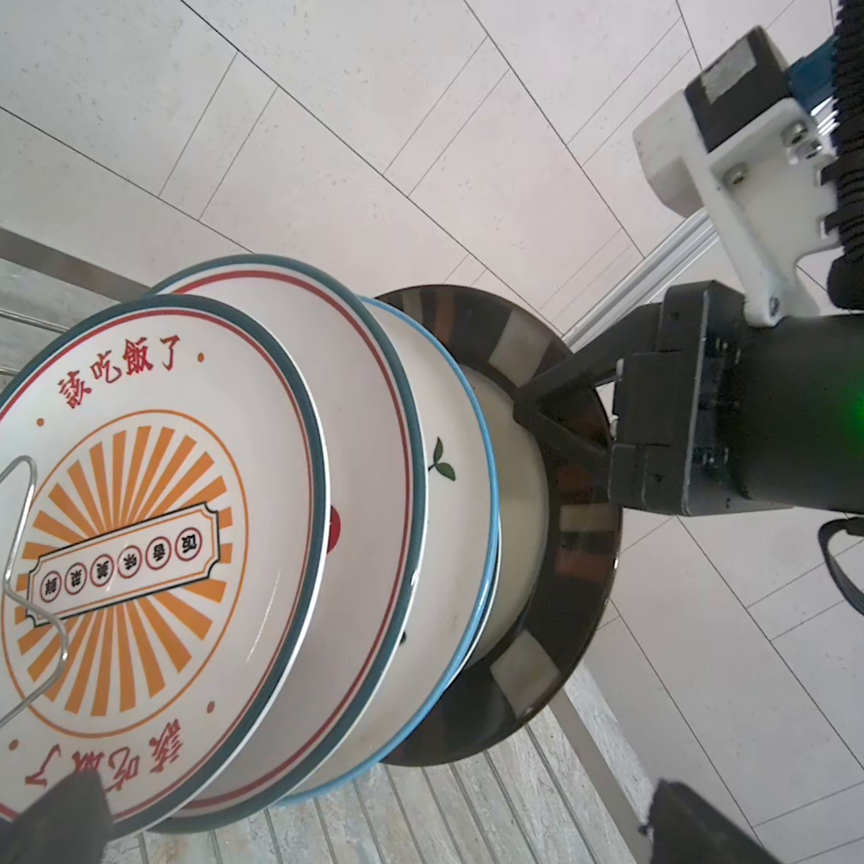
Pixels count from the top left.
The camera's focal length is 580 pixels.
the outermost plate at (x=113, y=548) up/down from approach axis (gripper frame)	down: 1.2 inches
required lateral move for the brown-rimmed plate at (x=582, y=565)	right
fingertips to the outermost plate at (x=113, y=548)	6.1 inches
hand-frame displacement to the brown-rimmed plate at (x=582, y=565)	right: 3.6 inches, then down: 2.2 inches, then forward: 5.5 inches
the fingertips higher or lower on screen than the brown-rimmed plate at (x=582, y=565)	lower
